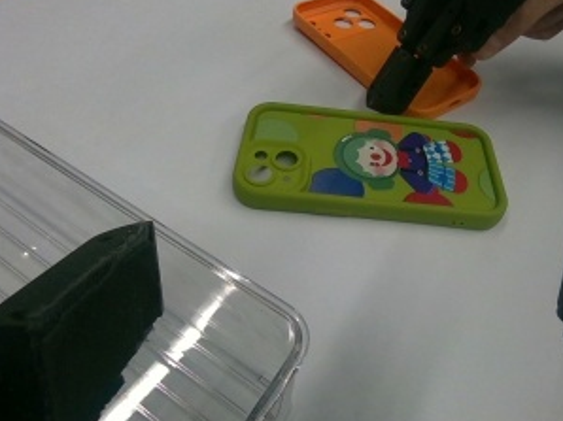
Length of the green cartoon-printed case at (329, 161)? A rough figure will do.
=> 150 mm
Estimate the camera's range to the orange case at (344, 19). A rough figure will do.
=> 347 mm
